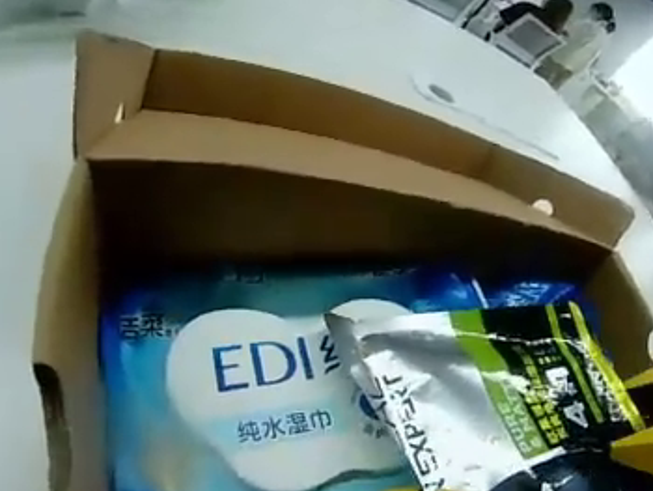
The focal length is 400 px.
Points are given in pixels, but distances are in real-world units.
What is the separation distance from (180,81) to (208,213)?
0.485ft

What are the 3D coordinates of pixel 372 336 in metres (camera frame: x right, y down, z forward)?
(0.016, 0.033, 0.141)

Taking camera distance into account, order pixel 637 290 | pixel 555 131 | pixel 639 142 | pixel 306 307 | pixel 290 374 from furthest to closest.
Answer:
pixel 639 142, pixel 555 131, pixel 637 290, pixel 306 307, pixel 290 374

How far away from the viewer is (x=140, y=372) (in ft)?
0.398

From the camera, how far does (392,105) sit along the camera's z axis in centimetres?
28.4

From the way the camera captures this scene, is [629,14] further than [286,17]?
Yes

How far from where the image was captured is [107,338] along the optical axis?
0.123 meters

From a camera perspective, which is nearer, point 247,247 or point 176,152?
point 176,152

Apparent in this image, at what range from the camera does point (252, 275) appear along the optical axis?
0.515 feet

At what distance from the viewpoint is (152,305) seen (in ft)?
0.458

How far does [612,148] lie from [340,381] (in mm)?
4786

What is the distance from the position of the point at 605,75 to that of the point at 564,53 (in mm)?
2130

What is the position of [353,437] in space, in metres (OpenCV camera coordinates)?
(0.007, 0.065, 0.123)

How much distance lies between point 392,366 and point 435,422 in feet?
0.082

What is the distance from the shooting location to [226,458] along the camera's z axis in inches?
4.33

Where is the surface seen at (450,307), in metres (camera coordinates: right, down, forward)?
(0.057, 0.028, 0.172)

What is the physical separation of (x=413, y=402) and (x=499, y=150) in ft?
0.918

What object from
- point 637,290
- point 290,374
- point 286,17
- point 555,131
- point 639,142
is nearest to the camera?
point 290,374

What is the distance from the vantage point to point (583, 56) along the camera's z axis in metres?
2.517

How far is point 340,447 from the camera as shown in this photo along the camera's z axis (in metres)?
0.120

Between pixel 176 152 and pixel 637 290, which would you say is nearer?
pixel 176 152

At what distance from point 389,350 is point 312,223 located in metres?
0.054

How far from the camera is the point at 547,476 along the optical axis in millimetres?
108
